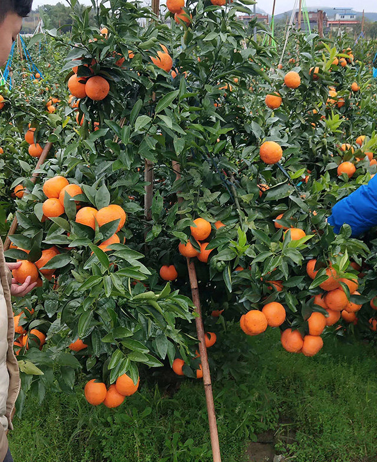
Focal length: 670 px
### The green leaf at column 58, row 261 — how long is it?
0.08 m

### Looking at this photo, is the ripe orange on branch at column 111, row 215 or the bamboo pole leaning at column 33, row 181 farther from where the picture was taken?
the bamboo pole leaning

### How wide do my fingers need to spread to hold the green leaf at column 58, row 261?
0.03 m

